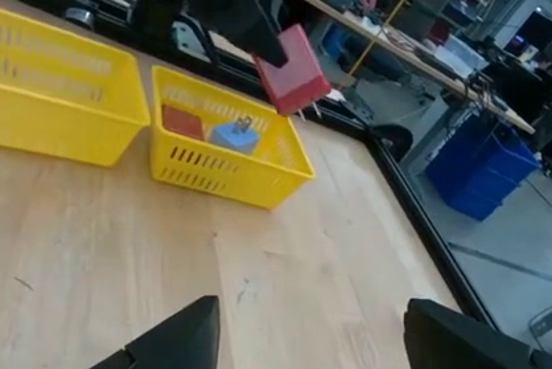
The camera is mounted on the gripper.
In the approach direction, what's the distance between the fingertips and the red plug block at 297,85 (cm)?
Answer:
26.6
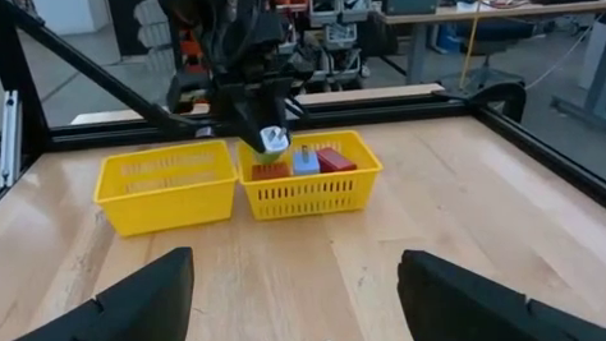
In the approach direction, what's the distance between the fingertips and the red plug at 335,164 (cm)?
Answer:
35.4
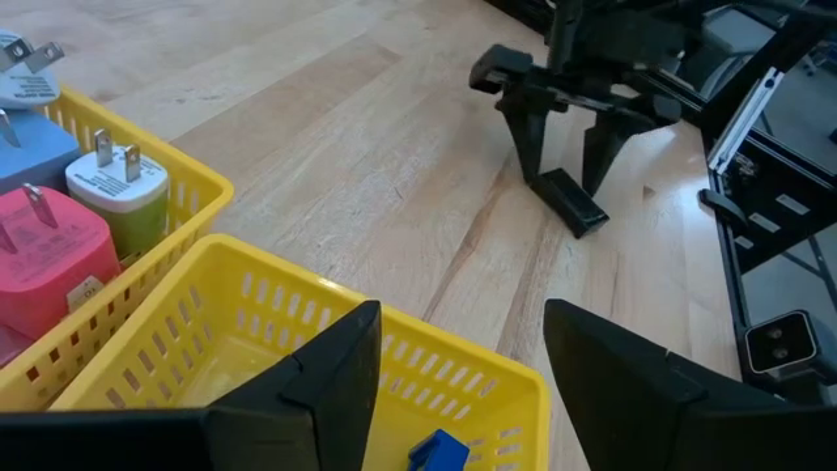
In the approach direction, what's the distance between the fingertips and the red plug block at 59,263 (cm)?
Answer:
2.4
